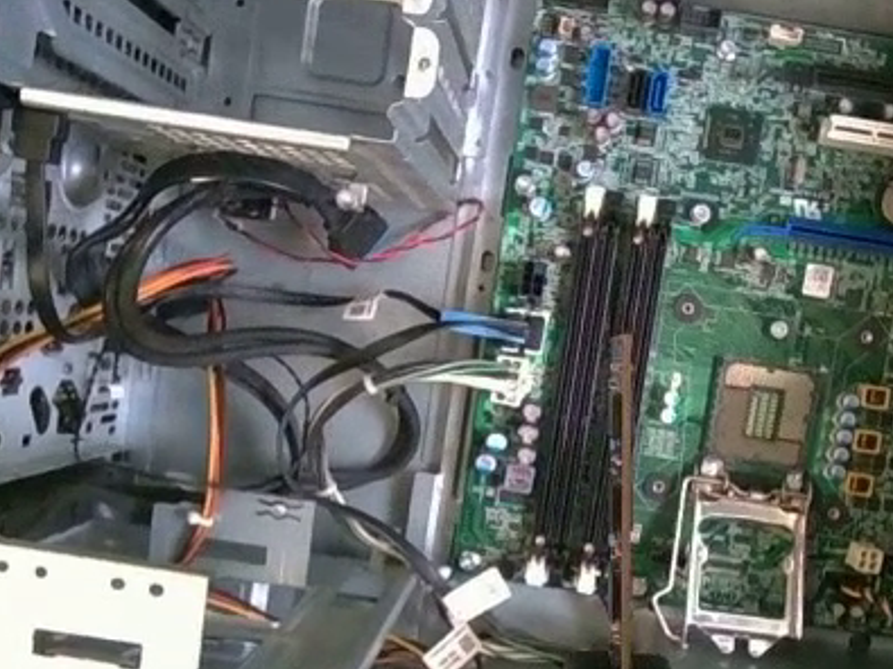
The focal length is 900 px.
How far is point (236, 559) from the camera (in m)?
0.33
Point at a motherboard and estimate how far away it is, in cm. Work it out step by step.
Location: (828, 227)
Opposite edges: (713, 636), (837, 31)
Apparent size = √((837 - 713)² + (636 - 31)²) = 618 px
Actual size ≈ 24.8 cm
Depth = focal length · actual size / apparent size = 900 · 24.8 / 618 = 36.1 cm
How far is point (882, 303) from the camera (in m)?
0.37
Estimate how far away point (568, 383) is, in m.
0.36
